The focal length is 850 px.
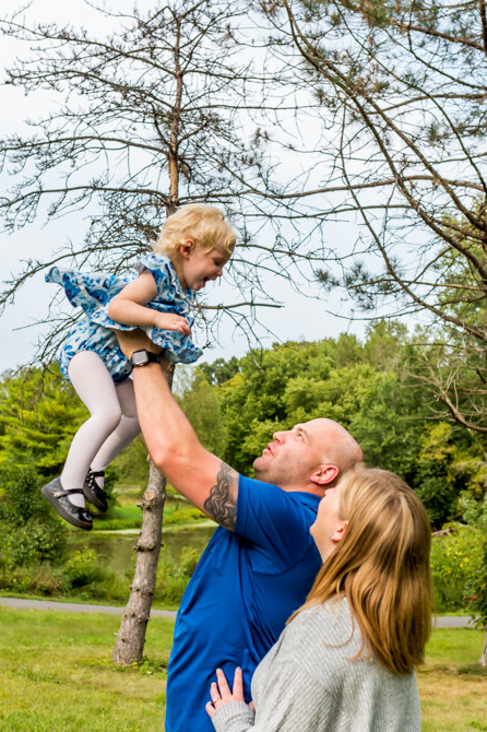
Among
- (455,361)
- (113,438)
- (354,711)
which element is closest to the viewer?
(354,711)

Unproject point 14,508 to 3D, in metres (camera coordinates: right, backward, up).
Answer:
(-5.96, -21.99, -3.71)

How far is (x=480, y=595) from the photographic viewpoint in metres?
12.5

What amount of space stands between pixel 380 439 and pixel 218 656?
34.8 metres

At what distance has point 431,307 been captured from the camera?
1019 centimetres

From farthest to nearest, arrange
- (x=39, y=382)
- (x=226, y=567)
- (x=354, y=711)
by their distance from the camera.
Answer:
1. (x=39, y=382)
2. (x=226, y=567)
3. (x=354, y=711)

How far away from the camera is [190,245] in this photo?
2.34 m

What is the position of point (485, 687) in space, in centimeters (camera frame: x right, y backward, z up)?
(299, -1051, -397)

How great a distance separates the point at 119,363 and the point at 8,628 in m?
12.1

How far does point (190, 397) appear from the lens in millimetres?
36631

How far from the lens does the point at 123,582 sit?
21145 mm

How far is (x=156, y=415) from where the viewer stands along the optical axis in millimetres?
1905

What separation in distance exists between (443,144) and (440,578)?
14.0 metres

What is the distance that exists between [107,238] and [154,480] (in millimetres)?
2997

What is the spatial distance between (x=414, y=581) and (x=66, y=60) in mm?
8667

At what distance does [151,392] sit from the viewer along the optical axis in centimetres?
197

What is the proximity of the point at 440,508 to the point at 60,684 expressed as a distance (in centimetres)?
2678

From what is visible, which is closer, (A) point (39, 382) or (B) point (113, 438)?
(B) point (113, 438)

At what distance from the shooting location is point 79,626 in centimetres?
1479

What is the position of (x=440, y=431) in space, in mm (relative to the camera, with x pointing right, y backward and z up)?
(7291, -31457, -2404)

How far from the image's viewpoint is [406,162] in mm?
9388

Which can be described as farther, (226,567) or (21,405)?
(21,405)

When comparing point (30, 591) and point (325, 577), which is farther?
point (30, 591)
